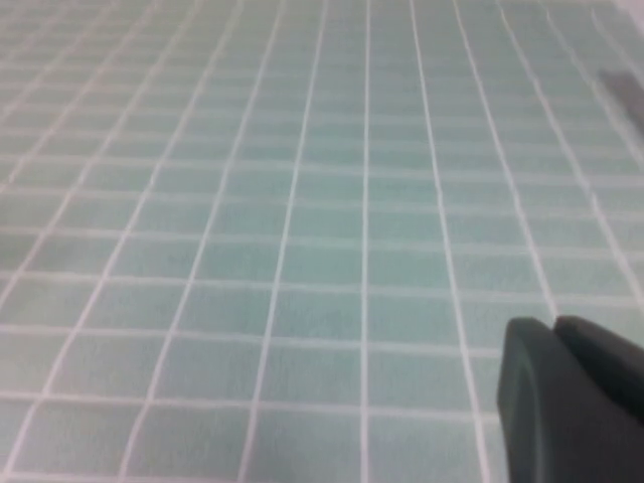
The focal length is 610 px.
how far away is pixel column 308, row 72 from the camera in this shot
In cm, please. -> Relative to the camera, pixel column 308, row 72 sits at a depth of 55.6 cm.
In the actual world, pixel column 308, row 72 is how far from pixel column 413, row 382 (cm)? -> Pixel column 308, row 72 and pixel column 413, row 382 sit about 35.6 cm from each other.
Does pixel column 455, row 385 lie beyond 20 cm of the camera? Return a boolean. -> true
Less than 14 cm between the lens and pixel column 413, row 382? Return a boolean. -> false
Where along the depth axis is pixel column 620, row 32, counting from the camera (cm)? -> From the viewpoint of this photo, pixel column 620, row 32 is 63.8 cm away.
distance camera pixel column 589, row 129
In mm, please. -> Pixel column 589, row 129 sits 479 mm from the camera.
